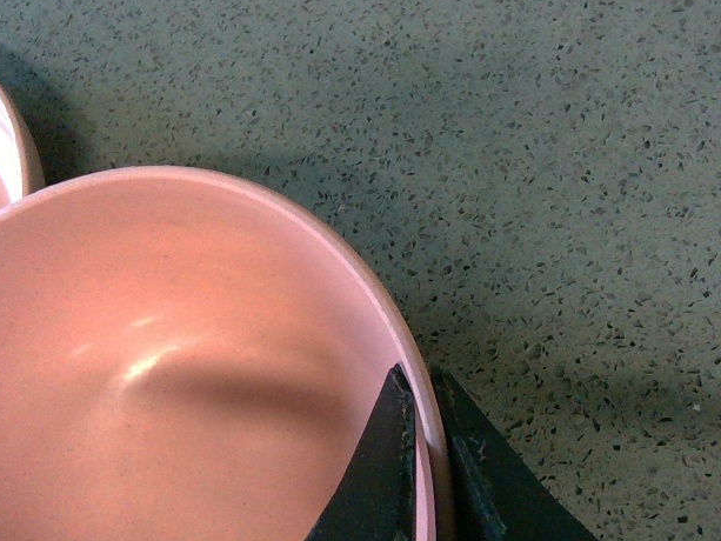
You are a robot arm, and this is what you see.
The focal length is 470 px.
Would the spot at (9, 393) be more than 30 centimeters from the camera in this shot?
Nope
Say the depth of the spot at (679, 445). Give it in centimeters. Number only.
11.6
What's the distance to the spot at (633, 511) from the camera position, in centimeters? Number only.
11.5
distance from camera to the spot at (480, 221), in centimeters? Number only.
14.3
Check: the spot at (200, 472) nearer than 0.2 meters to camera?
Yep
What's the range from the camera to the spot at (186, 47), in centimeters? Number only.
18.7
